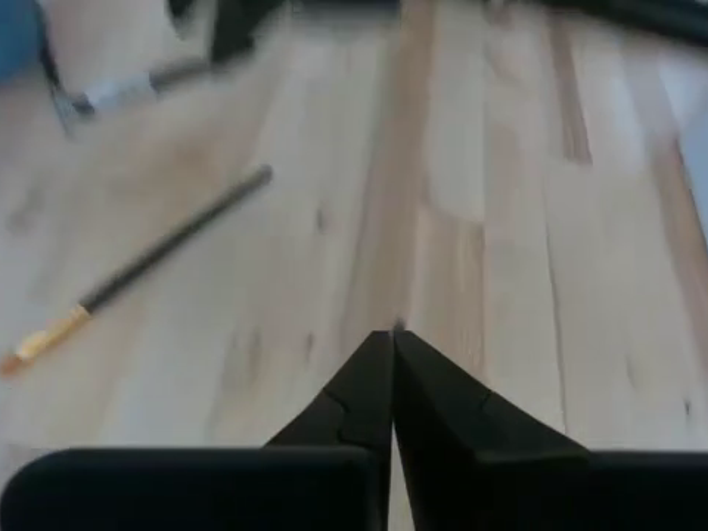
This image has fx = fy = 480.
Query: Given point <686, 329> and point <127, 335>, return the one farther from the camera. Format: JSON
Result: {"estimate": "point <686, 329>"}
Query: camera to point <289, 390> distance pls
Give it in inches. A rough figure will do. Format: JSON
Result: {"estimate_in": 9}
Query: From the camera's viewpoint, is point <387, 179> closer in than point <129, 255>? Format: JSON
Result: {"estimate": false}
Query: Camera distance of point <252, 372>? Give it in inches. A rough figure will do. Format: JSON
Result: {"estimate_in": 9}
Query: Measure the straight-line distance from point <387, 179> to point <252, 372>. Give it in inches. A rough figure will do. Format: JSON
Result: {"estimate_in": 6}
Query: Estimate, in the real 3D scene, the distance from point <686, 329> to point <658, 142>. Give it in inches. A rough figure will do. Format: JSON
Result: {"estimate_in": 7}
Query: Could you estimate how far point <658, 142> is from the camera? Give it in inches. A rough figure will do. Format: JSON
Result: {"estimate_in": 15}
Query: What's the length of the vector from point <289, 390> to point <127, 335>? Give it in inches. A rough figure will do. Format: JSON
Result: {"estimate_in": 3}
